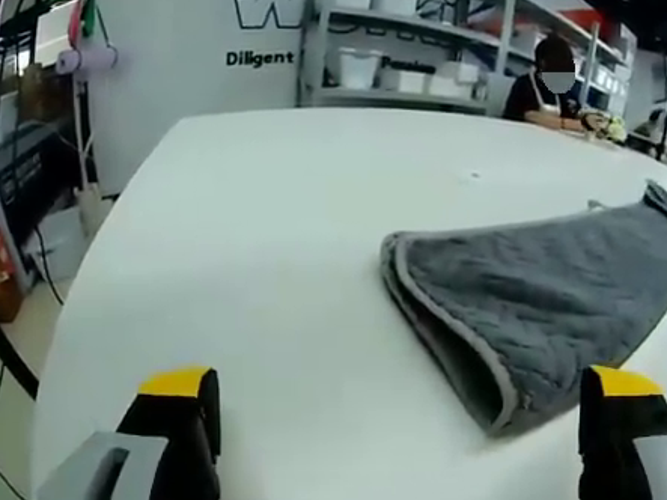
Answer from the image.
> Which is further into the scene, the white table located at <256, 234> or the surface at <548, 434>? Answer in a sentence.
Comparing the surface at <548, 434> and the white table located at <256, 234>, the more distant object is the white table located at <256, 234>.
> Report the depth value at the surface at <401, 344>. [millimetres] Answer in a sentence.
The surface at <401, 344> appears at a camera distance of 176 mm.
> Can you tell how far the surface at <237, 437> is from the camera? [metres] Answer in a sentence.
The surface at <237, 437> is at a depth of 0.126 m.
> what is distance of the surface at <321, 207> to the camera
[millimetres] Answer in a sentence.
The range from the camera to the surface at <321, 207> is 324 mm.
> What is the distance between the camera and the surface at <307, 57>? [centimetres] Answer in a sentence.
The surface at <307, 57> sits 218.5 cm from the camera.
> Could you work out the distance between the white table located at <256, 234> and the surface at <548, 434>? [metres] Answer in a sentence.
The distance from the white table located at <256, 234> to the surface at <548, 434> is 0.261 m.
